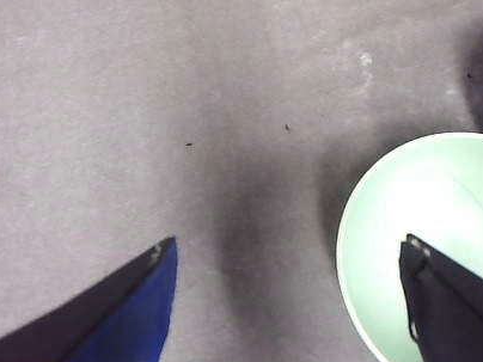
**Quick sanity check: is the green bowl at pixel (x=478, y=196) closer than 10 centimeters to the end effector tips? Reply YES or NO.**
NO

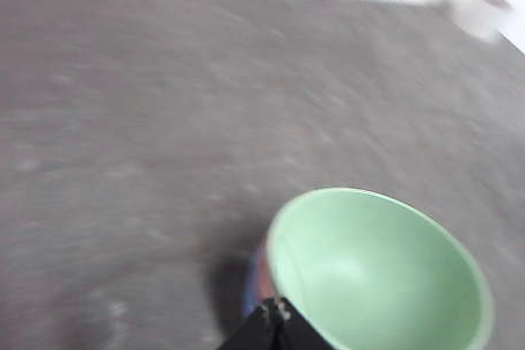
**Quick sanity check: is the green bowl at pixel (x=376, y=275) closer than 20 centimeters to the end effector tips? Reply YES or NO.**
NO

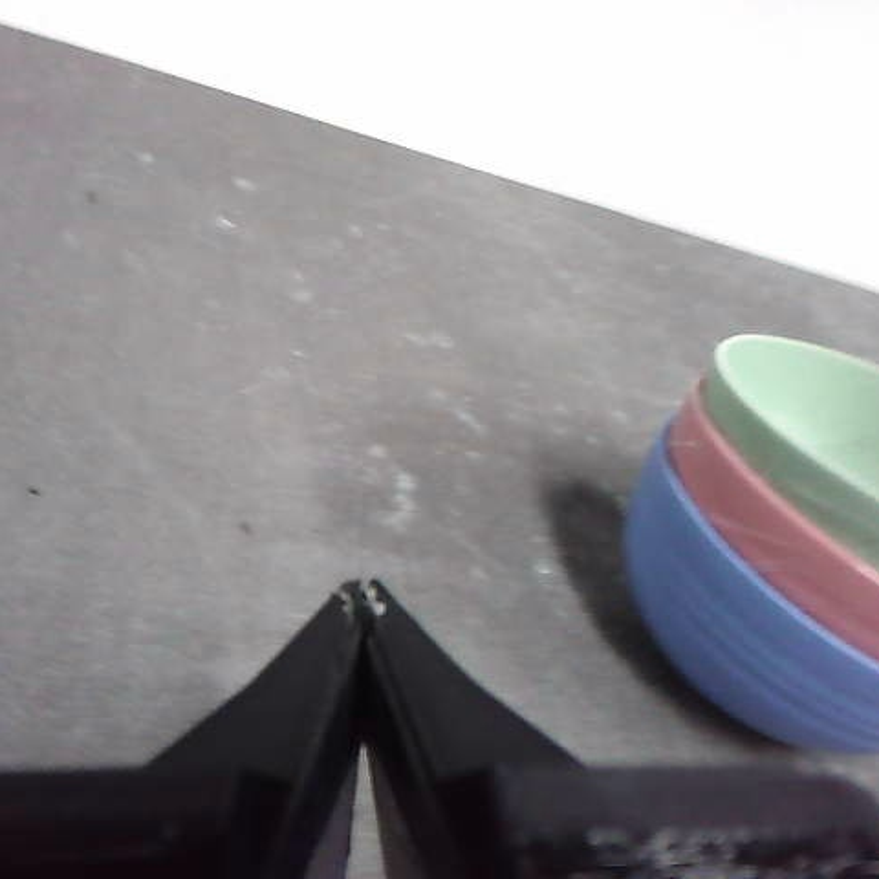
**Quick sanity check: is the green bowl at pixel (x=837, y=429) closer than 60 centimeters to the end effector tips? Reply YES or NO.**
YES

